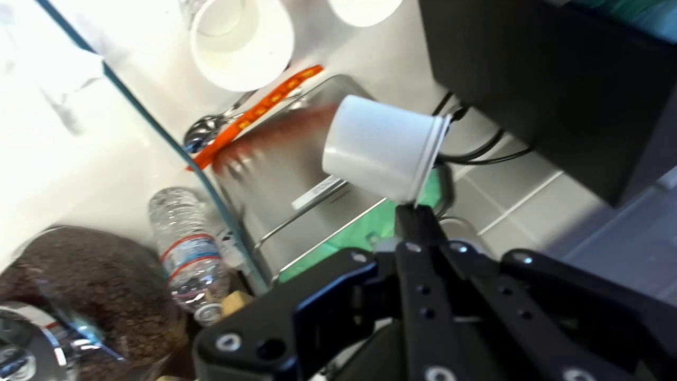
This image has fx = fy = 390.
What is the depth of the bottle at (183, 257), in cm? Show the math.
Actual span ≈ 6.5 cm
Opposite edges: (163, 265), (216, 245)
Span in the image = √((216 - 163)² + (265 - 245)²) = 57 px
Depth = focal length × actual span / span in the image = 390 × 6.5 / 57 = 44.5 cm
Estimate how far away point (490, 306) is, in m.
0.092
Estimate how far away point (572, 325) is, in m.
0.107
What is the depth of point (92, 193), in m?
0.475
